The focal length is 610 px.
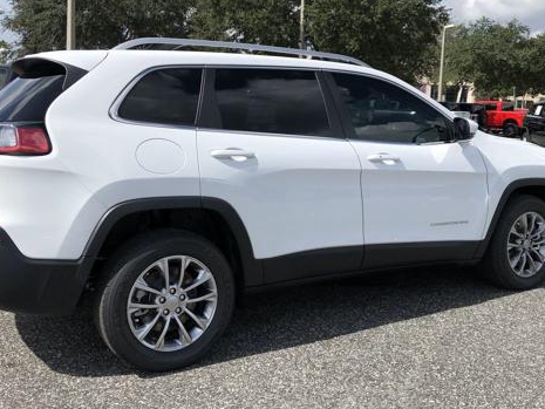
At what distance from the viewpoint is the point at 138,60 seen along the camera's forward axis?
335cm

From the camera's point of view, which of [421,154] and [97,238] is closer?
[97,238]

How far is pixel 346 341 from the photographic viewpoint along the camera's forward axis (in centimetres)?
386

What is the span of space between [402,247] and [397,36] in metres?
27.0

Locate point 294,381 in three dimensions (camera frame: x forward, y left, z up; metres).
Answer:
(3.35, -0.12, -0.95)

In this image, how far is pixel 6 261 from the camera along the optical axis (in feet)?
9.97

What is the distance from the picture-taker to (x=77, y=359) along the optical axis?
354cm

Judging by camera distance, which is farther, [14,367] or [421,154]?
[421,154]

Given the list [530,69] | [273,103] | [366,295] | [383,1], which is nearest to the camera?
[273,103]

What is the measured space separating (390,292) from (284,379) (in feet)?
5.49

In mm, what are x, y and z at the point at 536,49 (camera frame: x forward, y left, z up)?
(50404, -21825, 12810)

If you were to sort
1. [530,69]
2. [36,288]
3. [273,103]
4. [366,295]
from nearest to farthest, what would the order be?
[36,288]
[273,103]
[366,295]
[530,69]

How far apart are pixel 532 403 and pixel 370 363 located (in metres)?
0.86

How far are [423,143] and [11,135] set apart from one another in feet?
8.85

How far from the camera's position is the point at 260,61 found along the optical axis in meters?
3.76

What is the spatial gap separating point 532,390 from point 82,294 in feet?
8.07

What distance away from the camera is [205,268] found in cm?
344

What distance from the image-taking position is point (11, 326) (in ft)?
13.1

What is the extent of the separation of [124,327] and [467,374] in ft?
6.20

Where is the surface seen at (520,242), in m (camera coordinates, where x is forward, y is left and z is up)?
(4.82, -1.94, -0.29)

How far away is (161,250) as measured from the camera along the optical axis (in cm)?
327

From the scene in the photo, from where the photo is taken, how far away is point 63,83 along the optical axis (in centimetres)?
320
